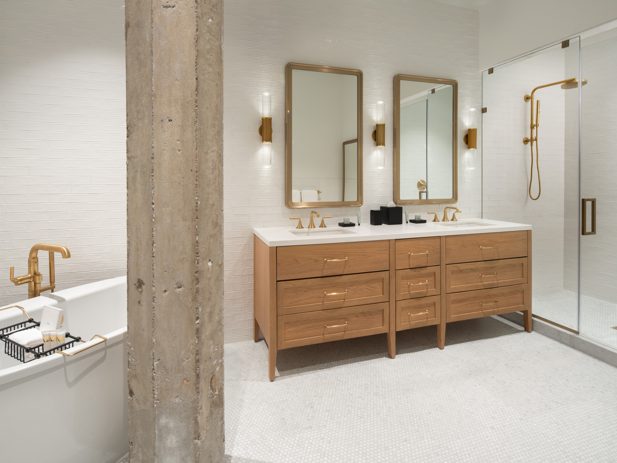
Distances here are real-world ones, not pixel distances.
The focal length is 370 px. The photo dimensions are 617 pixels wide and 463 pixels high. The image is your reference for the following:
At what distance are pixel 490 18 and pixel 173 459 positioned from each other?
3986 millimetres

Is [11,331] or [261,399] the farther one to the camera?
[261,399]

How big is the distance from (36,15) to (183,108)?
207 centimetres

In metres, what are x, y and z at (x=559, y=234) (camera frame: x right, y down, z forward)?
(1.95, 0.02, 2.89)

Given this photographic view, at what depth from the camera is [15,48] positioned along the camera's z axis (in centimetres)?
232

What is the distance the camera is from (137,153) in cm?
119

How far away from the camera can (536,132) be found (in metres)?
3.06

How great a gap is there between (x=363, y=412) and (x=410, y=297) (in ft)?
3.05

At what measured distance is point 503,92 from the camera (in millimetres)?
3274

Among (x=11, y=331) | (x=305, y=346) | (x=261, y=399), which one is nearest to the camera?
(x=11, y=331)

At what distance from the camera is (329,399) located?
2092mm

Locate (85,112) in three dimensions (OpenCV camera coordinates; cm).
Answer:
(-152, -81, 247)

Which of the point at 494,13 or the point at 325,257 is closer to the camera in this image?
the point at 325,257

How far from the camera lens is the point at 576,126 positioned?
2689 millimetres

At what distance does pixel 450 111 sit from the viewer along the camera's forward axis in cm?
334

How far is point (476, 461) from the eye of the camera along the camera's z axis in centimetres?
161

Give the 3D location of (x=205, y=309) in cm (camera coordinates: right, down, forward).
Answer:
(-35, 26, 124)

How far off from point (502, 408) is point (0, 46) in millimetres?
3675

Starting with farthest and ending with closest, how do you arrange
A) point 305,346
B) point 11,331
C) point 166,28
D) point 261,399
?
point 305,346
point 261,399
point 11,331
point 166,28

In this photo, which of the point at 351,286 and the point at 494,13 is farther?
the point at 494,13

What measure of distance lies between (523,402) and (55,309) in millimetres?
2427

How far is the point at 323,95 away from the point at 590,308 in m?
2.52

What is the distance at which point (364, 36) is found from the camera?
3.04 metres
